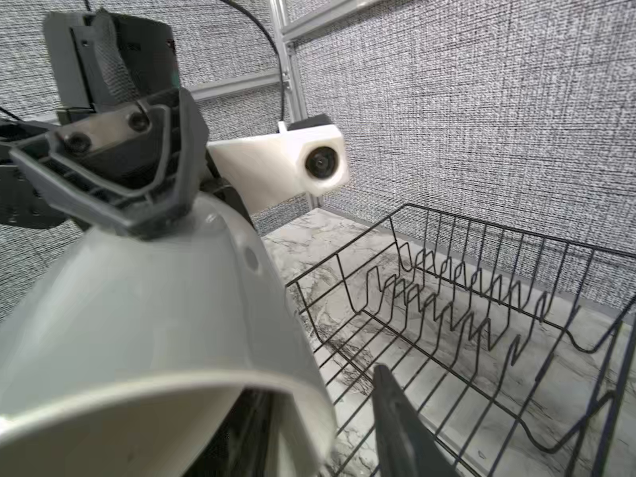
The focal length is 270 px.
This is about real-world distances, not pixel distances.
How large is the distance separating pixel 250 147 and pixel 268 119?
73.9cm

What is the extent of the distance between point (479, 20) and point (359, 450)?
0.582 metres

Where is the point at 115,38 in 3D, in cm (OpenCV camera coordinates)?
(-10.9, -10.1, 14.3)

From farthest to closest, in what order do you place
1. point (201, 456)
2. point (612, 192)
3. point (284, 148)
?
point (612, 192) → point (284, 148) → point (201, 456)

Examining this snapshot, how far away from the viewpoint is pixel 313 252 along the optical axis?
71.7 cm

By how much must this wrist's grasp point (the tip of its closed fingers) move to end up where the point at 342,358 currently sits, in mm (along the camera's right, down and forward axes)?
(37, 130, 335)

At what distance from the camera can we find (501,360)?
372 mm

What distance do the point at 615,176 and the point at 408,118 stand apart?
0.333 meters

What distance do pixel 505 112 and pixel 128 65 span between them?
48.8 cm

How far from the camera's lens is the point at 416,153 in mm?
568

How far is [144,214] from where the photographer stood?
78 millimetres

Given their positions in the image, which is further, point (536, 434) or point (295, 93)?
point (295, 93)

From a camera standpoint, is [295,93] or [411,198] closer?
[411,198]

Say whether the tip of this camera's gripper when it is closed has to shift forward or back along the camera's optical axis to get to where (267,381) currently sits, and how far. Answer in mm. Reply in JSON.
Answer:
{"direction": "back", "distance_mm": 36}

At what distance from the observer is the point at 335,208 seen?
34.78 inches

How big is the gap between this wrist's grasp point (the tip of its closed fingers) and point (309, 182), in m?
0.096

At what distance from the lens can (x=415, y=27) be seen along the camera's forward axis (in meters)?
0.476

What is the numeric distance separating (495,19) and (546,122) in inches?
6.28

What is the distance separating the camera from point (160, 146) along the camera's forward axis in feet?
0.341

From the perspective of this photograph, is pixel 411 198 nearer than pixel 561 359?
No

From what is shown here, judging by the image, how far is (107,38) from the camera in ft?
0.464

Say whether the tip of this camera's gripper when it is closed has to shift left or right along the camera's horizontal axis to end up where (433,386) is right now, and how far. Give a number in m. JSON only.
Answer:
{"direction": "right", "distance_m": 0.154}

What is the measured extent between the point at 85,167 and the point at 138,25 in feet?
0.346

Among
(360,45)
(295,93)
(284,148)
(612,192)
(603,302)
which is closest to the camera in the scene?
(284,148)

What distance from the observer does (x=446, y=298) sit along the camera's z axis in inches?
19.28

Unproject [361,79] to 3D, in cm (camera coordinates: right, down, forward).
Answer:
(10.3, -34.9, 61.9)

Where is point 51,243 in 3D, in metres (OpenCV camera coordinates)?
(-0.582, 0.009, 0.591)
